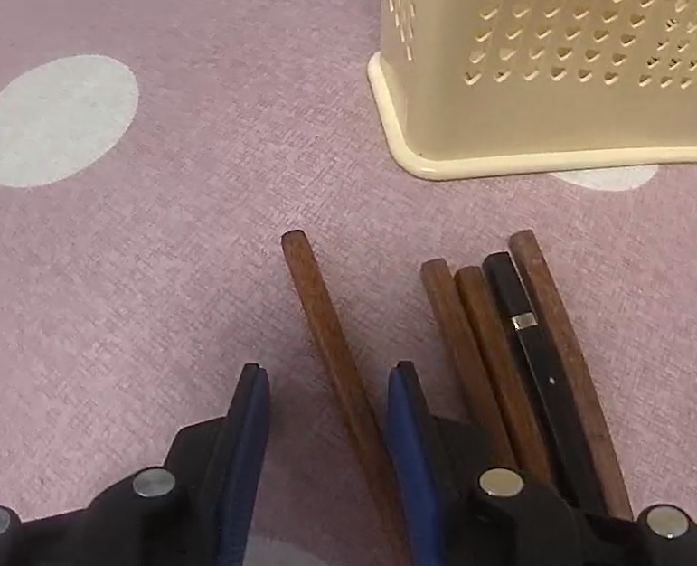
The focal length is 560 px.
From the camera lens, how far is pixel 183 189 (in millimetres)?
162

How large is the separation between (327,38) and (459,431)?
6.43 inches

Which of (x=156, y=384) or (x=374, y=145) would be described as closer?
(x=156, y=384)

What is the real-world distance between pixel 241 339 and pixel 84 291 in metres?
0.048

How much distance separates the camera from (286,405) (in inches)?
5.13

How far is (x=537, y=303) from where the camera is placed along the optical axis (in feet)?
0.462

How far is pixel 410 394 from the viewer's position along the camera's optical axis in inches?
4.31

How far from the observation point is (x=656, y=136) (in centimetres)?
16.3

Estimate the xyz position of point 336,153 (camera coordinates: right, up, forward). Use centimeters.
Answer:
(-0.4, 4.1, 17.1)

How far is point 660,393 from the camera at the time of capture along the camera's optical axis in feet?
0.437

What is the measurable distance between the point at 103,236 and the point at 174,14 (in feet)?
0.380

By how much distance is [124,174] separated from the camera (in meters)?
0.164

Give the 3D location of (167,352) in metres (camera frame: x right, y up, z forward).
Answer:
(-0.046, -0.018, 0.136)

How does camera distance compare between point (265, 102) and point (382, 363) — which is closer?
point (382, 363)

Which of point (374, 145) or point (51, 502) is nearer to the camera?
point (51, 502)

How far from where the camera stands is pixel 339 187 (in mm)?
164

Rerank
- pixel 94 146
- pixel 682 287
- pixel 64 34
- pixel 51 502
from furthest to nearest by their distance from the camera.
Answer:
pixel 64 34 → pixel 94 146 → pixel 682 287 → pixel 51 502

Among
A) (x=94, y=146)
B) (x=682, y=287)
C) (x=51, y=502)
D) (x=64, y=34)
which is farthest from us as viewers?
(x=64, y=34)

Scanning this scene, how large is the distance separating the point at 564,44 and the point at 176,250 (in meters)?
0.119

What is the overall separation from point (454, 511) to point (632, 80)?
5.04 inches

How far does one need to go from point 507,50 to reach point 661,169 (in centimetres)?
8.9

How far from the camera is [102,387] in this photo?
13.0 cm

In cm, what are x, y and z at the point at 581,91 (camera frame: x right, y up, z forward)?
(6.6, 5.3, 14.0)
